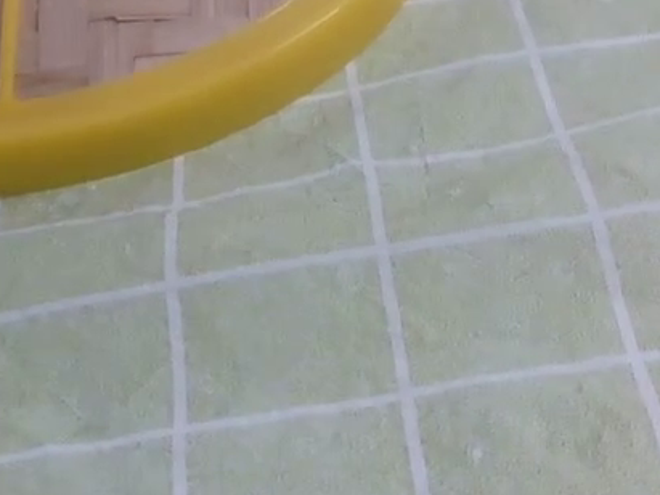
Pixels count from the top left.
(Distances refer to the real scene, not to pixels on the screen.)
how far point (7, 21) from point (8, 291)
3.7 inches
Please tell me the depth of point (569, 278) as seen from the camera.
13.0 inches
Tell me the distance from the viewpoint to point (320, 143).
15.1 inches
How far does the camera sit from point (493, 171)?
14.3 inches
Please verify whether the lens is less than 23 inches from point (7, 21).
Yes
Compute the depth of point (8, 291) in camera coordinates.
13.9 inches
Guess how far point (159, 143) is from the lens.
15.3 inches
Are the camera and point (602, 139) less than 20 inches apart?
Yes
